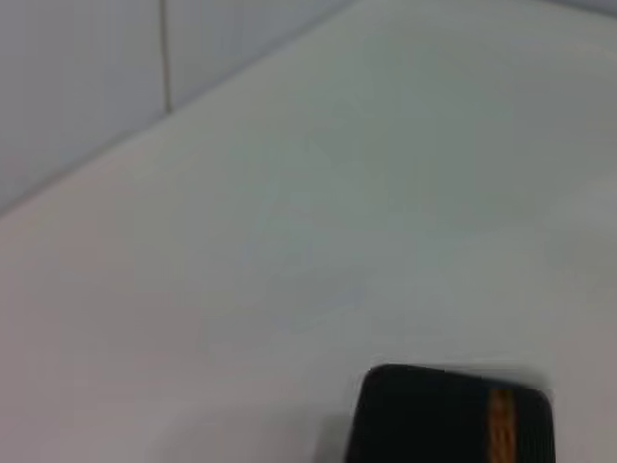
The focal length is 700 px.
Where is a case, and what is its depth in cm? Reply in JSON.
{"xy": [440, 417], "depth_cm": 23.8}
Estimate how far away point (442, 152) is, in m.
0.39
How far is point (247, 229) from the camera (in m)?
0.32
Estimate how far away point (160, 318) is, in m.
0.27
